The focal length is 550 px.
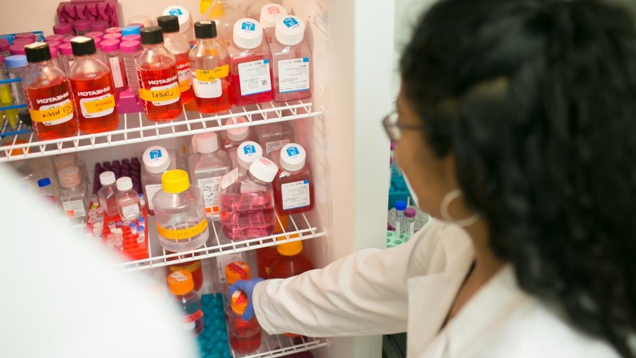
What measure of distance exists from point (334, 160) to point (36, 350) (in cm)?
78

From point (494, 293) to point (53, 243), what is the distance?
0.62m

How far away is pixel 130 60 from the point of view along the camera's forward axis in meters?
1.25

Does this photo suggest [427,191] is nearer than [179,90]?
Yes

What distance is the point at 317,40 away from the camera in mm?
1251

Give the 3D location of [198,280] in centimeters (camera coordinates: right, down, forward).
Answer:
(-37, 32, 172)

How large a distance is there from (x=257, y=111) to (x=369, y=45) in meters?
0.31

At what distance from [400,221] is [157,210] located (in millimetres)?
634

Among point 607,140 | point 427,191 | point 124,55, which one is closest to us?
point 607,140

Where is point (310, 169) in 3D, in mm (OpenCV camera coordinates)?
(-19, -24, 1461)

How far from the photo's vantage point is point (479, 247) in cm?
86

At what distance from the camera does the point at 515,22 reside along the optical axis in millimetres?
610

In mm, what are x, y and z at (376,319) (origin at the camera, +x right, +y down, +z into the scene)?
(123, 295, 1162)

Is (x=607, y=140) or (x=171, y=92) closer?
(x=607, y=140)

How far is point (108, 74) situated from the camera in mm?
1164

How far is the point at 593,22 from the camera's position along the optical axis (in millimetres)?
616

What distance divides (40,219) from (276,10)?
809 millimetres

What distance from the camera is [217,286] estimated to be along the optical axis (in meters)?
1.85

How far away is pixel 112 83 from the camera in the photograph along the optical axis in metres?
1.22

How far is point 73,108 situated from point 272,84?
1.43ft

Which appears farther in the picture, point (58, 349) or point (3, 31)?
point (3, 31)

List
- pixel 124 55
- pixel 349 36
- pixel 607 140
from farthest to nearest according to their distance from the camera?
pixel 124 55
pixel 349 36
pixel 607 140

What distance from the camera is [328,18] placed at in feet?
3.78
